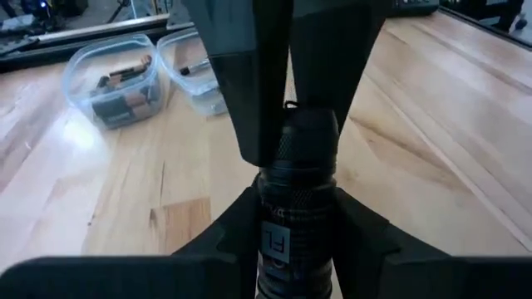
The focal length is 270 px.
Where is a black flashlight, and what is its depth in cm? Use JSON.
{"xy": [295, 208], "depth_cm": 8.3}
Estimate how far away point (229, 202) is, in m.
0.204
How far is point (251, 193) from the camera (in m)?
0.097
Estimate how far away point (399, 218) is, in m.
0.179
